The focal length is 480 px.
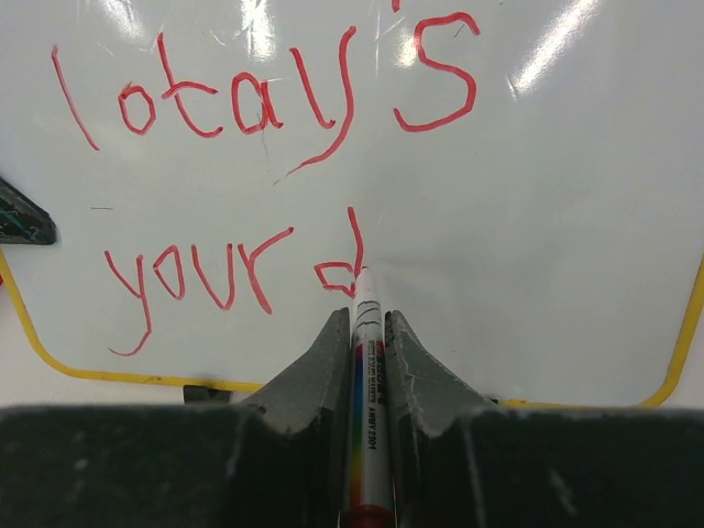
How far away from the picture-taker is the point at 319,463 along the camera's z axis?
6.6 centimetres

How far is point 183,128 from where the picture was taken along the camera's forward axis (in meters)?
0.21

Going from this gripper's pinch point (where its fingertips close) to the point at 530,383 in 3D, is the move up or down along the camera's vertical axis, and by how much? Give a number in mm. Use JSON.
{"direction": "down", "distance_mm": 44}

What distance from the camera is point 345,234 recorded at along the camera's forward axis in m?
0.22

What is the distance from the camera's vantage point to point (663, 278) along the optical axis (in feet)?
0.67

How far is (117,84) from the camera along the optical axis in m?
0.21

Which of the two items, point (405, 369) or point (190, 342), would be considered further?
point (190, 342)

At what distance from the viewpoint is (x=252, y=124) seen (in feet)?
0.68

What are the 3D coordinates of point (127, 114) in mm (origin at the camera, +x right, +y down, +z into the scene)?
(-99, -66, 215)

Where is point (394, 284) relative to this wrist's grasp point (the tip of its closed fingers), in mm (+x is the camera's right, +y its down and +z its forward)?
(15, -7, 80)

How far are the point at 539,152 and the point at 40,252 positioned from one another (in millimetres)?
254

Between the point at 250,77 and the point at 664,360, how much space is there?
23.1 centimetres

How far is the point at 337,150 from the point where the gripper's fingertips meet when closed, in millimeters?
87

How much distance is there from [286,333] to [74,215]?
12.2 centimetres

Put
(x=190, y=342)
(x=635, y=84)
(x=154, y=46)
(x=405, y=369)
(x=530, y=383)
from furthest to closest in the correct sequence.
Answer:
(x=190, y=342), (x=530, y=383), (x=154, y=46), (x=635, y=84), (x=405, y=369)

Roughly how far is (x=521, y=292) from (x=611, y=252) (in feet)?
0.14

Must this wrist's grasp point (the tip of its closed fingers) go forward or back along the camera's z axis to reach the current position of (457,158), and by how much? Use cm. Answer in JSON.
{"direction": "forward", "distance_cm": 4.8}

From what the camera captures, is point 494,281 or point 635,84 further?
point 494,281

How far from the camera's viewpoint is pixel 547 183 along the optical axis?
195mm

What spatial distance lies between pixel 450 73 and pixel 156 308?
7.49 inches

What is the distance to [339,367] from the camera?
9.8 centimetres

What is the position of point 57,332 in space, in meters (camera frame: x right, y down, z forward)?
(-0.170, 0.040, 0.281)

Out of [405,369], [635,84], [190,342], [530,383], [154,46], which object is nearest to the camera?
[405,369]

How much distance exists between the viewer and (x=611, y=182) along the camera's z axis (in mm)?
191

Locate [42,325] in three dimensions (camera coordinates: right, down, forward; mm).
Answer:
(-178, 35, 280)

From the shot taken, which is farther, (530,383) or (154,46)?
(530,383)

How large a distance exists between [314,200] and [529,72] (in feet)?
0.34
